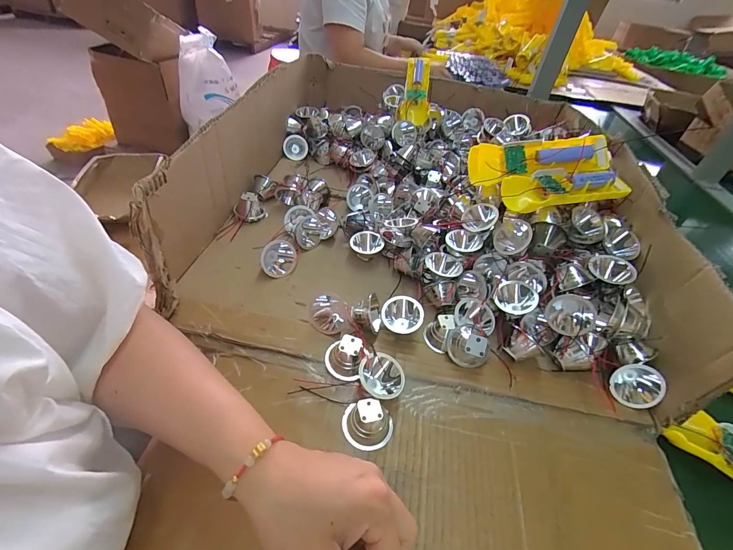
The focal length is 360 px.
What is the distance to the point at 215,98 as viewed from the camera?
1.219 m

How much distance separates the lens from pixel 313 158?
609 mm

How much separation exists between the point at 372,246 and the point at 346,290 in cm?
6.6

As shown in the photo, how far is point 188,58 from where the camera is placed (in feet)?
3.534

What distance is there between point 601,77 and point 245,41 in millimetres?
1643

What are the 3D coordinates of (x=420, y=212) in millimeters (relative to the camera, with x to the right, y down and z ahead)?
(74, -87, 493)

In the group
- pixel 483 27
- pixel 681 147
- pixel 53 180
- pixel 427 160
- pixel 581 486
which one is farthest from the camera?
pixel 483 27

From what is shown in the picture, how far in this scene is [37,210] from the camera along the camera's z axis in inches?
8.10

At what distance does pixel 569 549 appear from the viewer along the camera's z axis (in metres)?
0.267

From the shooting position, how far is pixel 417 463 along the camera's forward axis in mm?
302

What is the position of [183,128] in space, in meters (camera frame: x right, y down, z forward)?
(-0.691, -0.552, 1.317)

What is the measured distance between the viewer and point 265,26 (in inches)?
73.72

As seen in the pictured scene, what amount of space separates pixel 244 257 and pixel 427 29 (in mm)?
1082

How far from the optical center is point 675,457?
334mm

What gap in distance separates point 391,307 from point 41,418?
11.00 inches

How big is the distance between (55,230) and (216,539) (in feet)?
0.768

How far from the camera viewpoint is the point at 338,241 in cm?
47.9

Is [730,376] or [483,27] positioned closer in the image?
[730,376]

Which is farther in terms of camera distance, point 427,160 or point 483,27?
point 483,27

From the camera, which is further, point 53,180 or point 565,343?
point 565,343

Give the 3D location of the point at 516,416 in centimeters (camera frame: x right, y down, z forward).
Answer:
(13.7, 13.0, 33.4)

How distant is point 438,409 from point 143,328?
258 mm

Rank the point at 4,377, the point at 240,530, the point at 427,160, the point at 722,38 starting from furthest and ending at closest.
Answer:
the point at 722,38
the point at 427,160
the point at 240,530
the point at 4,377
